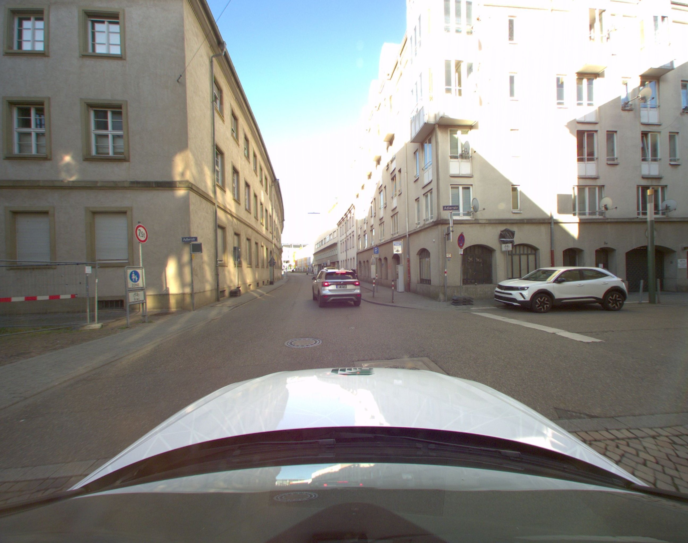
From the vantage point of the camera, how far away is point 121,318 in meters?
9.17

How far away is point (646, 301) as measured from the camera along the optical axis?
401 inches

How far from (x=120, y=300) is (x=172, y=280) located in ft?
7.01

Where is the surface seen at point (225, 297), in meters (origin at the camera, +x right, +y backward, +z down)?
(-6.92, -14.45, 1.55)

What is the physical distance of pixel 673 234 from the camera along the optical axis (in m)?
12.8

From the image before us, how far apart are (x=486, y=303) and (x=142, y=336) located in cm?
1152

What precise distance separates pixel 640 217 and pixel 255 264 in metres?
24.0

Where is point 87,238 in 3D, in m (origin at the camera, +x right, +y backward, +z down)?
(-10.36, -10.20, -1.24)

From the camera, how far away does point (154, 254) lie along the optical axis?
10.5 meters

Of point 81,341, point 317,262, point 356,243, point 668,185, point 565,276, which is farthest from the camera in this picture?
point 317,262

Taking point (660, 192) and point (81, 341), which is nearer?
point (81, 341)

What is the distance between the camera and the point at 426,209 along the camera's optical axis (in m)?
13.4

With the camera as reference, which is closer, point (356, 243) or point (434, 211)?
point (434, 211)

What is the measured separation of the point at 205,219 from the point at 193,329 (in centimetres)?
673

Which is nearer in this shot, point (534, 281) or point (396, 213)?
point (534, 281)

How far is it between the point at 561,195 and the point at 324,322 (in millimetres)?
12946

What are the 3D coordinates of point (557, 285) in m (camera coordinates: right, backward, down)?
(7.17, -8.84, 0.52)

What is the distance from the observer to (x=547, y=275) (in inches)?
409

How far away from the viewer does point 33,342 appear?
6.03 m

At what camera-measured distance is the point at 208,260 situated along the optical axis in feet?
40.3

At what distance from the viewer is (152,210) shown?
10.5m

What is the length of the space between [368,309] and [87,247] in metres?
11.4

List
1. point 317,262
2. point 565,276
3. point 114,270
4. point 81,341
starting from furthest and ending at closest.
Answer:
point 317,262 → point 114,270 → point 565,276 → point 81,341
